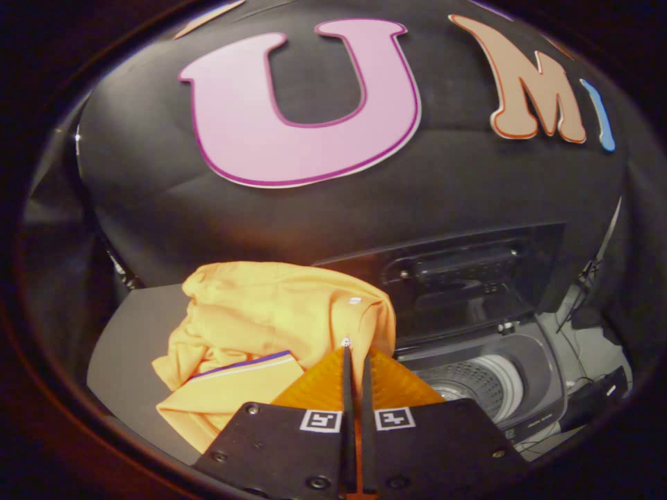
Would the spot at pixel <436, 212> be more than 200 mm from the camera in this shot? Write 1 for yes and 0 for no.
1
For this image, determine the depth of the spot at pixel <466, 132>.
Estimated at 191 mm.
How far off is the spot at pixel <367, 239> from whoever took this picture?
Roughly 270 mm from the viewpoint.
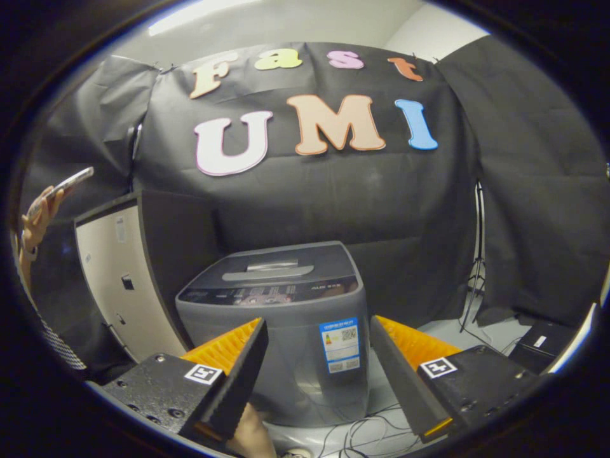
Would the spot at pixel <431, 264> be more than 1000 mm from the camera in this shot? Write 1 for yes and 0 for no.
0
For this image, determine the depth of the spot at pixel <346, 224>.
Estimated at 573 mm.
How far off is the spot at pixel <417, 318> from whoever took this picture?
Roughly 612 mm from the viewpoint.
